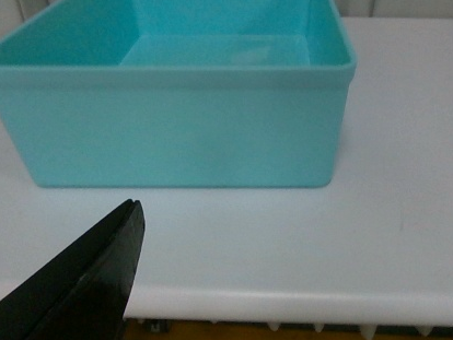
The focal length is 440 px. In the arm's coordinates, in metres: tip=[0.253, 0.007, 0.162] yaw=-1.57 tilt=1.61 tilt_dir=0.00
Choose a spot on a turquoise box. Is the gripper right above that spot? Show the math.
Turquoise box: pixel (181, 120)
Spot straight below the gripper: below the image
Error right in the image: about -0.069 m
Error up in the image: about 0.178 m
Image right, in the arm's axes = (cos(yaw), sin(yaw)) = (cos(-1.57), sin(-1.57)) = (0.001, -1.000)
Image up, in the arm's axes = (-sin(yaw), cos(yaw)) = (1.000, 0.001)
Move = error right * image right + error up * image up = -0.069 * (0.001, -1.000) + 0.178 * (1.000, 0.001) = (0.178, 0.069) m
New position = tip + move = (0.253, 0.007) + (0.178, 0.069) = (0.431, 0.076) m
Length of the move = sqrt(0.178^2 + 0.069^2) = 0.191 m
Lined up (within 0.02 m)? 0.191 >= 0.02, so no
